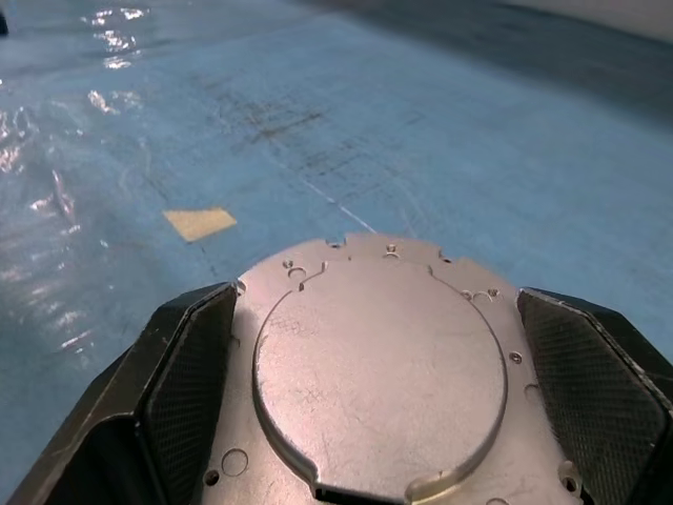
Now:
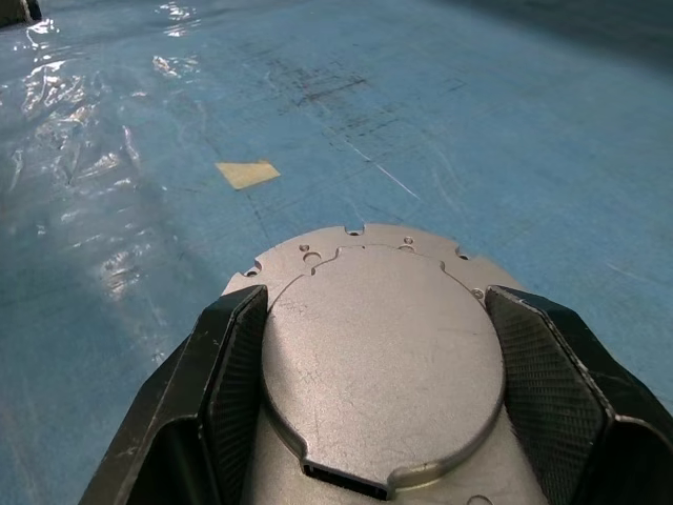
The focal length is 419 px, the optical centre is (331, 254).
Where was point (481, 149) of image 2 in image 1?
[447, 186]
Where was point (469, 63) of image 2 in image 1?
[424, 95]
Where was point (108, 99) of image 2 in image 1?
[35, 140]
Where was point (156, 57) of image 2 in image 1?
[92, 91]
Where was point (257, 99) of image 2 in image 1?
[206, 137]
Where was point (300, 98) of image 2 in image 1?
[254, 135]
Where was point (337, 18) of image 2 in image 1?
[286, 50]
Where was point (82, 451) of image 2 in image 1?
out of view
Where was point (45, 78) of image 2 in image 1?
out of view
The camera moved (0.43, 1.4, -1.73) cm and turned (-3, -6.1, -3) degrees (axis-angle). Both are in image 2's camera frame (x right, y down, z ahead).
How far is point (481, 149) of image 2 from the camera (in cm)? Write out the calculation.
In image 1: (447, 186)
Lens distortion: small
Without the rotation = (447, 186) rotated by (3, 6.1, 3) degrees = (502, 168)
Parallax in x = 502 − 481 = 21 px
Pixels from centre = 502 − 331 = 171 px
Depth = (focal length × move right − pixels from centre × move ahead) ÷ parallax = (419 × 0.43 − 171 × (-1.73)) ÷ 21 = (180.17 − (-295.83)) ÷ 21 = 476 ÷ 21 = 22.7 cm
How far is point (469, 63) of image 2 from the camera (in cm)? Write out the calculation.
In image 1: (424, 95)
Lens distortion: small
Without the rotation = (424, 95) rotated by (3, 6.1, 3) degrees = (484, 70)
Parallax in x = 484 − 469 = 15 px
Pixels from centre = 484 − 331 = 153 px
Depth = (focal length × move right − pixels from centre × move ahead) ÷ parallax = (419 × 0.43 − 153 × (-1.73)) ÷ 15 = (180.17 − (-264.69)) ÷ 15 = 444.86 ÷ 15 = 29.7 cm
